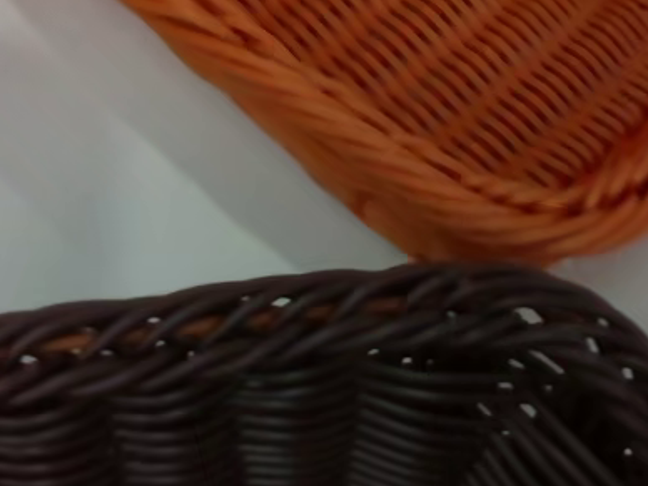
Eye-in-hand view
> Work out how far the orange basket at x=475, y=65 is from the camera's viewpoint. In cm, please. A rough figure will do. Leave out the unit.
32
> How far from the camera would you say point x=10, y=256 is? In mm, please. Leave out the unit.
287
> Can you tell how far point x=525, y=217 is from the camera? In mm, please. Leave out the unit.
200
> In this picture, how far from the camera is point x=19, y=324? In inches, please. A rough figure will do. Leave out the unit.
7
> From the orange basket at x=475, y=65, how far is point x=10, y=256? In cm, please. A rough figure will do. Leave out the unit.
15
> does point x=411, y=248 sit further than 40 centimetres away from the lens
nope
